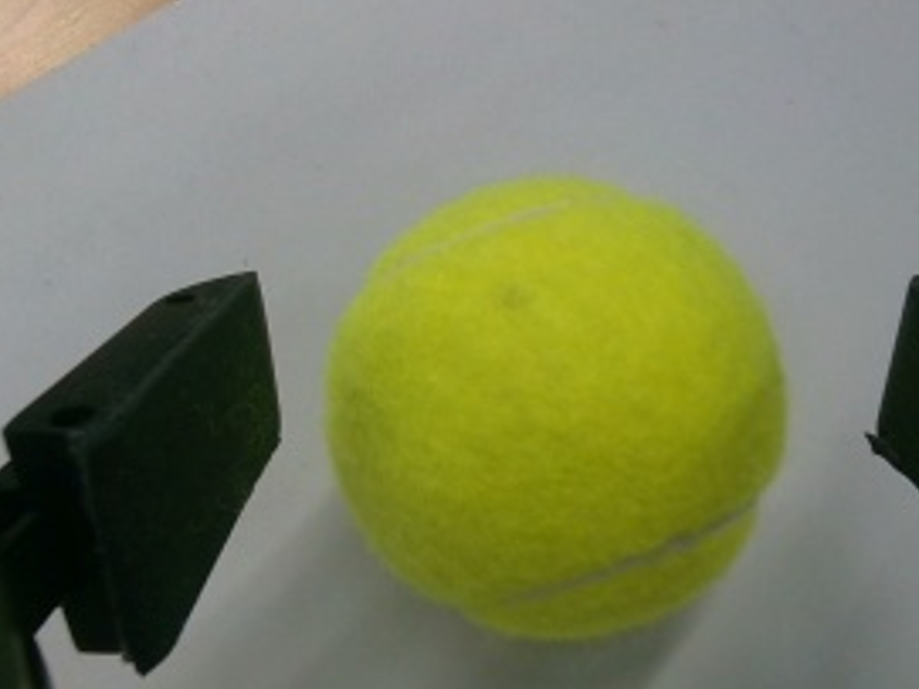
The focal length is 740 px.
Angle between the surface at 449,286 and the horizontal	27°
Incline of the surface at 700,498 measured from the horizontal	44°
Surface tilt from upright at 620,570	25°
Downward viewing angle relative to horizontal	64°
